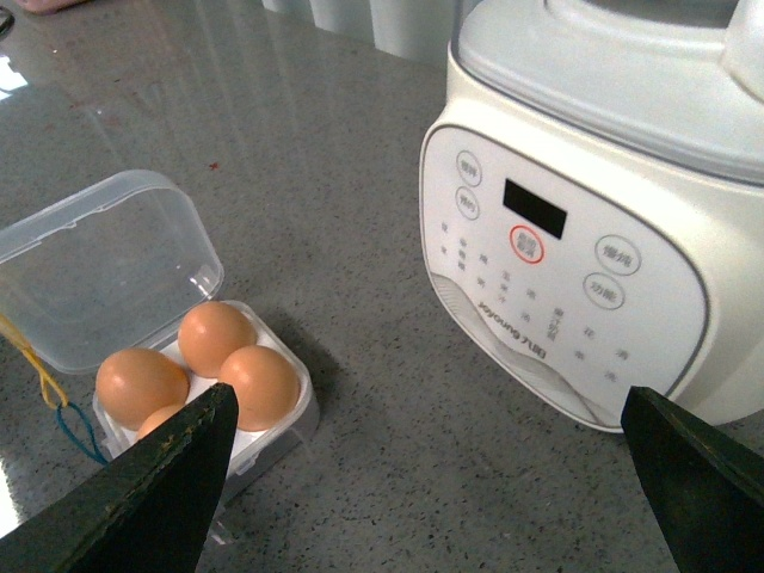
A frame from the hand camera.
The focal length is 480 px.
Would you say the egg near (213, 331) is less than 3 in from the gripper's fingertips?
No
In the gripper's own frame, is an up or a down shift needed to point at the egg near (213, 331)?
Down
